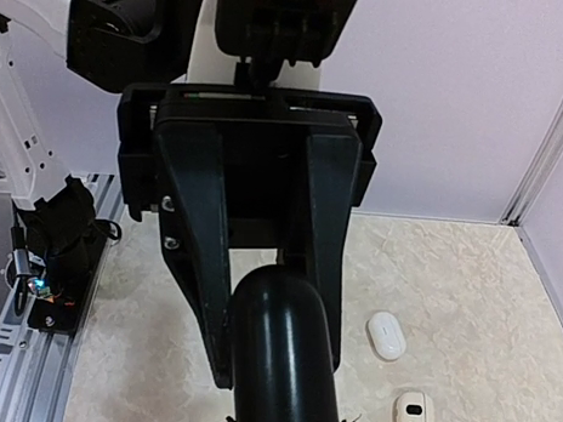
depth of point [300, 32]
Measure in centimeters. No need to be exact.

11 cm, roughly.

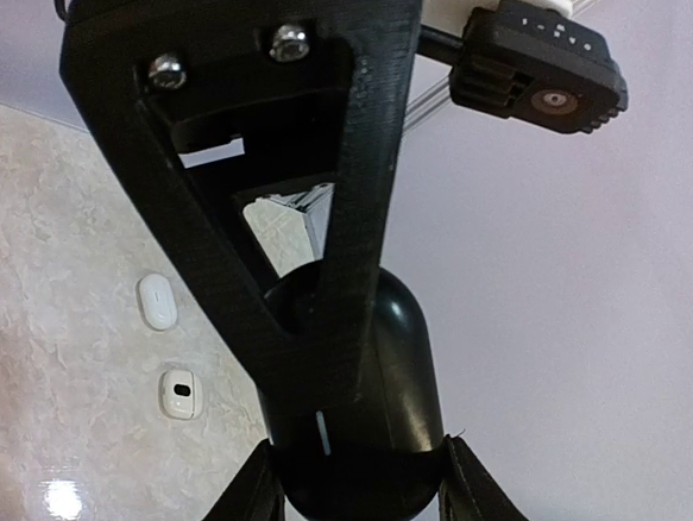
depth of point [597, 297]
Measure in centimeters. No need to be exact.

46 cm, roughly.

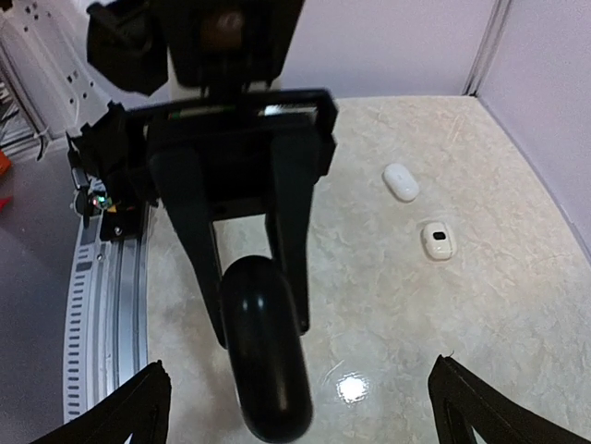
depth of point [220, 417]
Measure in centimeters. No need to be exact.

29 cm, roughly.

